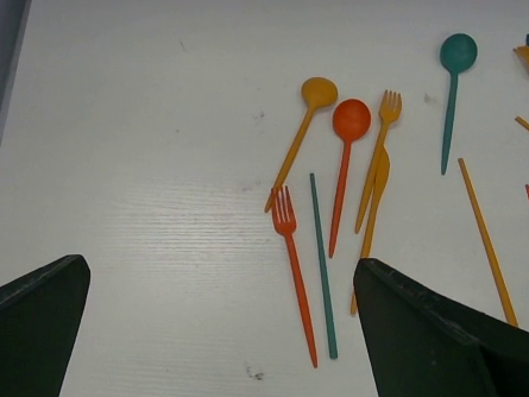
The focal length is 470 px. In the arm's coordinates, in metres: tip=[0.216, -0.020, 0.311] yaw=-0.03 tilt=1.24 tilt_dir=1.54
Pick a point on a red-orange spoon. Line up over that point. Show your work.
Red-orange spoon: pixel (352, 119)
Spot straight below the gripper: (229, 345)
Gap right in the picture ≈ 0.129 m
Gap up in the picture ≈ 0.231 m
Picture right, in the arm's axes = (cos(yaw), sin(yaw)) = (cos(-0.03), sin(-0.03)) = (1.000, -0.030)
Picture up, in the arm's axes = (-sin(yaw), cos(yaw)) = (0.030, 1.000)
Move = gap right * picture right + gap up * picture up = 0.129 * (1.000, -0.030) + 0.231 * (0.030, 1.000) = (0.136, 0.227) m
Goal = tip + move = (0.216, -0.020) + (0.136, 0.227) = (0.352, 0.207) m
Distance to move = sqrt(0.136^2 + 0.227^2) = 0.265 m
Lined up already (within 0.02 m)? 0.265 >= 0.02, so no
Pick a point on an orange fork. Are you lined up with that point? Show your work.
Orange fork: pixel (283, 216)
Spot straight below the gripper: (229, 345)
Gap right in the picture ≈ 0.053 m
Gap up in the picture ≈ 0.126 m
Picture right, in the arm's axes = (cos(yaw), sin(yaw)) = (cos(-0.03), sin(-0.03)) = (1.000, -0.030)
Picture up, in the arm's axes = (-sin(yaw), cos(yaw)) = (0.030, 1.000)
Move = gap right * picture right + gap up * picture up = 0.053 * (1.000, -0.030) + 0.126 * (0.030, 1.000) = (0.057, 0.124) m
Goal = tip + move = (0.216, -0.020) + (0.057, 0.124) = (0.273, 0.104) m
Distance to move = sqrt(0.057^2 + 0.124^2) = 0.136 m
Lined up (within 0.02 m)? 0.136 >= 0.02, so no
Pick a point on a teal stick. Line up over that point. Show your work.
Teal stick: pixel (317, 222)
Spot straight below the gripper: (229, 345)
Gap right in the picture ≈ 0.088 m
Gap up in the picture ≈ 0.120 m
Picture right, in the arm's axes = (cos(yaw), sin(yaw)) = (cos(-0.03), sin(-0.03)) = (1.000, -0.030)
Picture up, in the arm's axes = (-sin(yaw), cos(yaw)) = (0.030, 1.000)
Move = gap right * picture right + gap up * picture up = 0.088 * (1.000, -0.030) + 0.120 * (0.030, 1.000) = (0.092, 0.117) m
Goal = tip + move = (0.216, -0.020) + (0.092, 0.117) = (0.308, 0.097) m
Distance to move = sqrt(0.092^2 + 0.117^2) = 0.149 m
Lined up already (within 0.02 m)? 0.149 >= 0.02, so no
